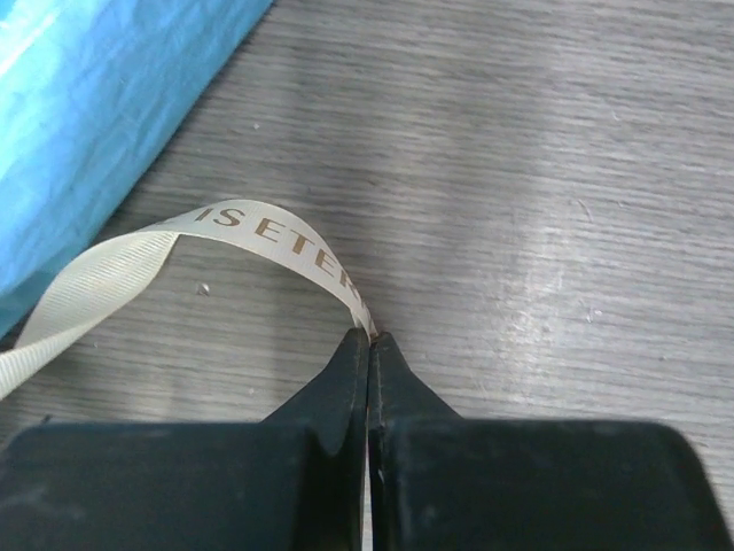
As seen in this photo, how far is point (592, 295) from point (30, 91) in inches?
5.74

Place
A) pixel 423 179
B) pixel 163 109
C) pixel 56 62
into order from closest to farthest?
pixel 56 62, pixel 163 109, pixel 423 179

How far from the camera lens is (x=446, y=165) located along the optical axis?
14.0 cm

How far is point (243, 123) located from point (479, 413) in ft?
0.37

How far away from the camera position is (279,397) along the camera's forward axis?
0.16 m

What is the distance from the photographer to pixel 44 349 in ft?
0.41

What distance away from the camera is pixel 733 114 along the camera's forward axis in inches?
5.30

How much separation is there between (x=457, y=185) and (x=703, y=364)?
0.311 ft

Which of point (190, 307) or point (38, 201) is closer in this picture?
point (38, 201)

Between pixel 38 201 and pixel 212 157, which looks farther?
pixel 212 157

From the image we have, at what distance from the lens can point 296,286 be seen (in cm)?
14.8

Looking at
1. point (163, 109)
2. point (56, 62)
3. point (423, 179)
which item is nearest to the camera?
point (56, 62)

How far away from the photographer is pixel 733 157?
5.39 inches

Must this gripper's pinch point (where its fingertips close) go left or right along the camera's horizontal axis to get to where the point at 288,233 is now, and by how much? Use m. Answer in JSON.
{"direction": "left", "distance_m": 0.022}

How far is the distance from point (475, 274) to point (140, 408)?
0.370 ft

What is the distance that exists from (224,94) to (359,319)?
7.3 centimetres

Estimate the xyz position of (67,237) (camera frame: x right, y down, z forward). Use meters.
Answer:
(-0.069, -0.009, 0.116)

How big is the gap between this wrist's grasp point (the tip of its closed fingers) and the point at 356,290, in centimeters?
1.6

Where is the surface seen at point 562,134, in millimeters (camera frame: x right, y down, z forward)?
(55, -39, 137)

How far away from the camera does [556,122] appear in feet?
0.45

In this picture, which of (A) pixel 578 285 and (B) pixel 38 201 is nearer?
(B) pixel 38 201

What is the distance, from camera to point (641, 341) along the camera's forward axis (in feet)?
0.49

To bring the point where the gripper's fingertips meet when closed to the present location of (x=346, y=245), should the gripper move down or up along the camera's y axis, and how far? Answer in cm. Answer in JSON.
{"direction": "up", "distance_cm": 2.9}

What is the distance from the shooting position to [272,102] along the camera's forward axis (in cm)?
13.8

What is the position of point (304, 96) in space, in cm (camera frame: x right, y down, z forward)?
(-1.7, -4.9, 13.7)

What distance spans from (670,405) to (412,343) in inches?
3.31

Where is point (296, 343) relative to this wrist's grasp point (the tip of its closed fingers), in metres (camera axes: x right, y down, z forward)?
(-0.022, 0.001, 0.003)
